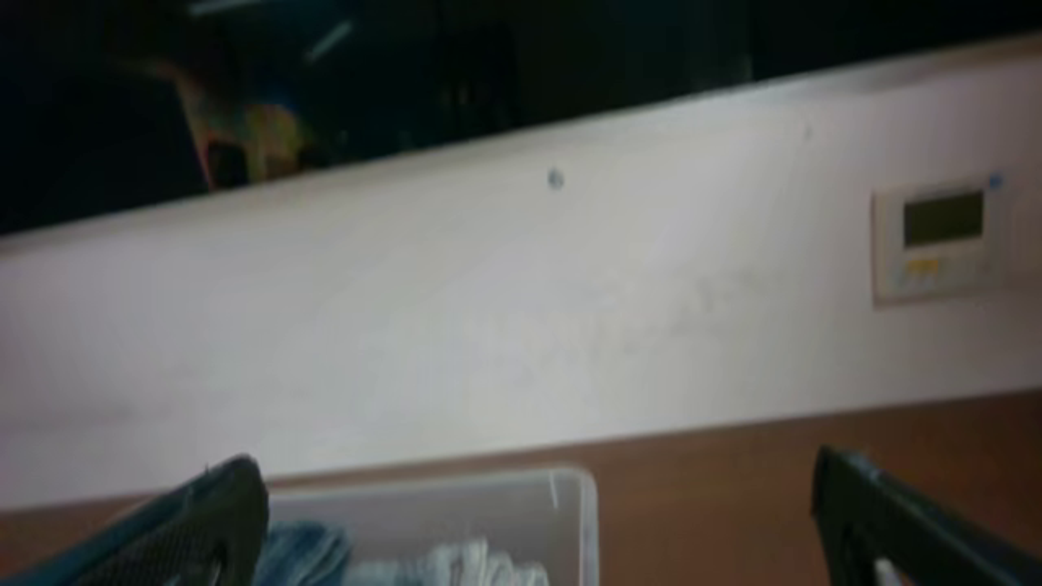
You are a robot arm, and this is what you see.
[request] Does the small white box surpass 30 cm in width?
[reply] No.
